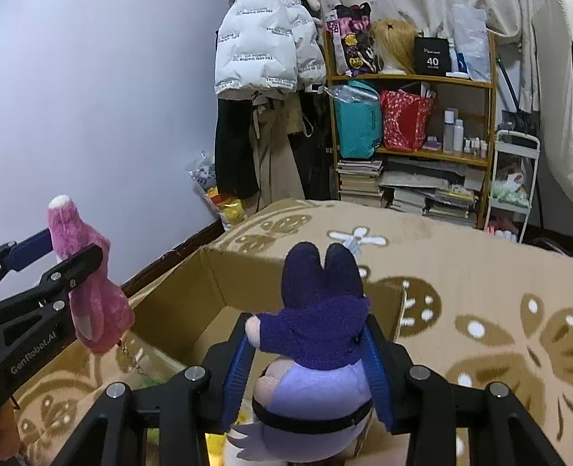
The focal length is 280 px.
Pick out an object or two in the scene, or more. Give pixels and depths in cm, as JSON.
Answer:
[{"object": "bed cover", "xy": [509, 311], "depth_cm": 28.8}, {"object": "purple plush toy", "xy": [317, 355], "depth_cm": 9.6}]

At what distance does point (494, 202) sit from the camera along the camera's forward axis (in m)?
0.858

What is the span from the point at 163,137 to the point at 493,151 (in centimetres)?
137.9

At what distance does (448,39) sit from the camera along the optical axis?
0.744 m

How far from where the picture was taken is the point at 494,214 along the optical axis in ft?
3.037

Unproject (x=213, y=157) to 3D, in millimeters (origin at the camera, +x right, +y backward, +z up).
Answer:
(-358, -1282, 370)

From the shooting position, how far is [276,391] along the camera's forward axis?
93mm

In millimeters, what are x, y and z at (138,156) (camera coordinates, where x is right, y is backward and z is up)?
(-646, -1049, 340)

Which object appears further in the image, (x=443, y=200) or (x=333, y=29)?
(x=443, y=200)

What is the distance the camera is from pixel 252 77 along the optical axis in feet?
2.674

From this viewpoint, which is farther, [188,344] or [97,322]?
[188,344]

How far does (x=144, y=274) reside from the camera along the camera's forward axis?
1.180m

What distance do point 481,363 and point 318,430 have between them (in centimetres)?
27.6

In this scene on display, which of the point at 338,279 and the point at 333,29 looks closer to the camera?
the point at 338,279

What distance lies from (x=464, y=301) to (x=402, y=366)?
13.09 inches

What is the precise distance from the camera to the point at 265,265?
0.976 feet

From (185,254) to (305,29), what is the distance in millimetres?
1179

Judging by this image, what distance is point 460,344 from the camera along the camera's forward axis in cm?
26.8
